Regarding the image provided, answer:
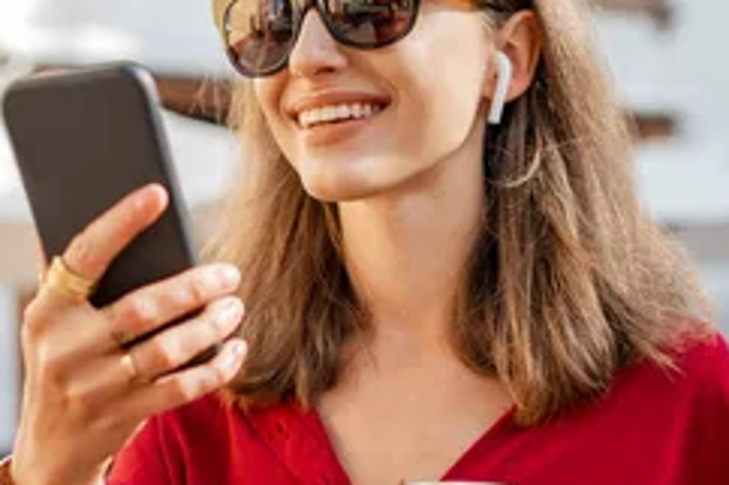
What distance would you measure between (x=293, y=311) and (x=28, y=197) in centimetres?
49

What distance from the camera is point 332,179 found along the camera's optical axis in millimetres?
1417

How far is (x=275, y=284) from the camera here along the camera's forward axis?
5.40 feet

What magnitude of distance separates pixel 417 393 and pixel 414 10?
353 mm

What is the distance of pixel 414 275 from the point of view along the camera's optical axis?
1.56 metres

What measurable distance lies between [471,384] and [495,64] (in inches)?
11.9

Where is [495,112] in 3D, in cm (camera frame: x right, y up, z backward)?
(12, 12, -156)

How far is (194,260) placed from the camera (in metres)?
1.10

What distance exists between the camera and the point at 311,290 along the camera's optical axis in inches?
64.0

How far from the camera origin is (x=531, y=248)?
5.14ft

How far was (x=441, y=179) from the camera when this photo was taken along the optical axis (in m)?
1.53

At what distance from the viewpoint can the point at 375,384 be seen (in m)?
1.54

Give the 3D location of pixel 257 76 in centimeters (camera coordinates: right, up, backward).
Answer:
(-10, 15, -151)

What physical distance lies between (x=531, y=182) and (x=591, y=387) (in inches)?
9.2

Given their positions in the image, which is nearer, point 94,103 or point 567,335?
point 94,103

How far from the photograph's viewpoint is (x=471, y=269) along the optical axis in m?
1.58

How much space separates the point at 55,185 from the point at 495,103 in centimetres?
55

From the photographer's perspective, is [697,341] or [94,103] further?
[697,341]

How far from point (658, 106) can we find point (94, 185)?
39.3 feet

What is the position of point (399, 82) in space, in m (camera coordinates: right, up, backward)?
(0.03, 0.14, -1.45)

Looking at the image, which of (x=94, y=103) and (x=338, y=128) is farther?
(x=338, y=128)
